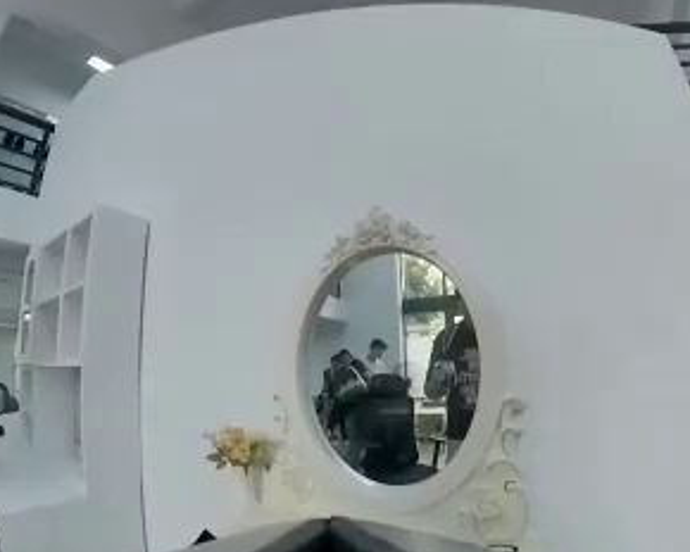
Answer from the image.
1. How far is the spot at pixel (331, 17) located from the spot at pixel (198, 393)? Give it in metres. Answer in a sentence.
The segment joining the spot at pixel (331, 17) and the spot at pixel (198, 393) has a length of 1.392 metres.
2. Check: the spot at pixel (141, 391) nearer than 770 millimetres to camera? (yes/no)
No.
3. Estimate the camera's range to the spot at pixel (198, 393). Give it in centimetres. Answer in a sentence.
The estimated depth of the spot at pixel (198, 393) from the camera is 104.7 centimetres.
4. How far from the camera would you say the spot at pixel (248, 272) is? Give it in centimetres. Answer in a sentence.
Along the camera's viewing axis, the spot at pixel (248, 272) is 105.4 centimetres out.
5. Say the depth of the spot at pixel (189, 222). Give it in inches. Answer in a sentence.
The spot at pixel (189, 222) lies at roughly 49.6 inches from the camera.
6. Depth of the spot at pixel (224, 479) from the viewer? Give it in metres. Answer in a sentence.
The spot at pixel (224, 479) has a depth from the camera of 0.938 metres.
